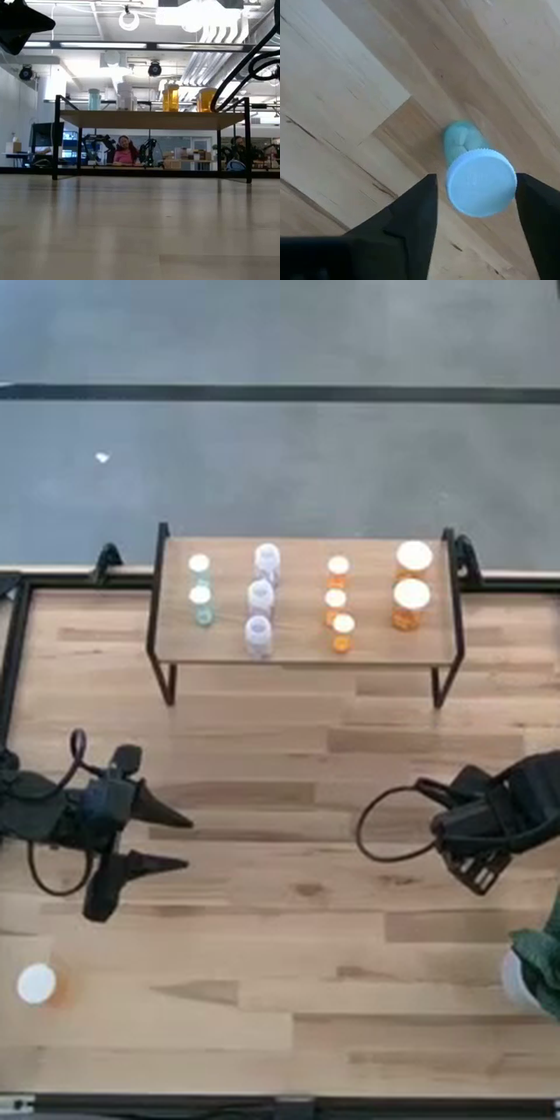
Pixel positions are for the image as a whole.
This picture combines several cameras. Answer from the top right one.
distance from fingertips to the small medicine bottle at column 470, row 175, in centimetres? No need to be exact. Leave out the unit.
2
